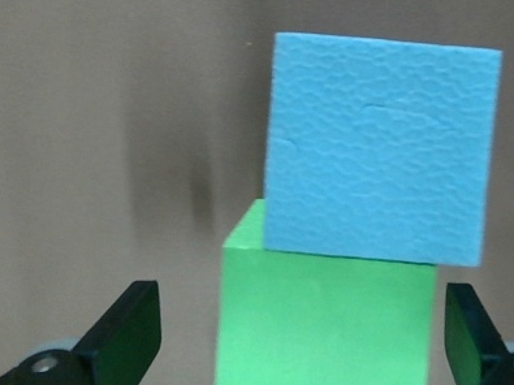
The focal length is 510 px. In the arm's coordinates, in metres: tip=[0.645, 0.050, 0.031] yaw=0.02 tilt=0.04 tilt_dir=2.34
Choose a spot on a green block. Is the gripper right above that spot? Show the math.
Green block: at (322, 347)
Spot straight below the gripper: (301, 313)
Error right in the image ≈ 0.008 m
Error up in the image ≈ 0.000 m
Image right, in the arm's axes = (cos(yaw), sin(yaw)) = (cos(0.02), sin(0.02)) = (1.000, 0.020)
Image up, in the arm's axes = (-sin(yaw), cos(yaw)) = (-0.020, 1.000)
Move = error right · image right + error up · image up = 0.008 · (1.000, 0.020) + 0.000 · (-0.020, 1.000) = (0.008, 0.000) m
New position = tip + move = (0.645, 0.050) + (0.008, 0.000) = (0.653, 0.050) m
Distance to move = √(0.008² + 0.000²) = 0.008 m
Lined up (within 0.02 m)? 0.008 < 0.02, so yes
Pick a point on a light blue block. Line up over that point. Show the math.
Light blue block: at (383, 124)
Spot straight below the gripper: (301, 313)
Error right in the image ≈ 0.025 m
Error up in the image ≈ 0.064 m
Image right, in the arm's axes = (cos(yaw), sin(yaw)) = (cos(0.02), sin(0.02)) = (1.000, 0.020)
Image up, in the arm's axes = (-sin(yaw), cos(yaw)) = (-0.020, 1.000)
Move = error right · image right + error up · image up = 0.025 · (1.000, 0.020) + 0.064 · (-0.020, 1.000) = (0.024, 0.065) m
New position = tip + move = (0.645, 0.050) + (0.024, 0.065) = (0.669, 0.115) m
Distance to move = √(0.024² + 0.065²) = 0.069 m
Lined up before moving (within 0.02 m)? 0.069 ≥ 0.02, so no
